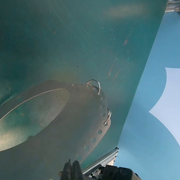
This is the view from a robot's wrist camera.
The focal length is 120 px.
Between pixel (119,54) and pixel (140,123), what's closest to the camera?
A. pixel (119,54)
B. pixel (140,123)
A
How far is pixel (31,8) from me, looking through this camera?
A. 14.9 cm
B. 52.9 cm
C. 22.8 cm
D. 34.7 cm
A
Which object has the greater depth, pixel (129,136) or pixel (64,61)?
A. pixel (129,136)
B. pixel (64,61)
A
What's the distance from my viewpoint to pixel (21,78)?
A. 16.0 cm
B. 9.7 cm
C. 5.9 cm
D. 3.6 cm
A
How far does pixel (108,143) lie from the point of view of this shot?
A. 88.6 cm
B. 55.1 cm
B
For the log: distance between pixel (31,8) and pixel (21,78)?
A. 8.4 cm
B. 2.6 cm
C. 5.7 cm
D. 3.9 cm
A
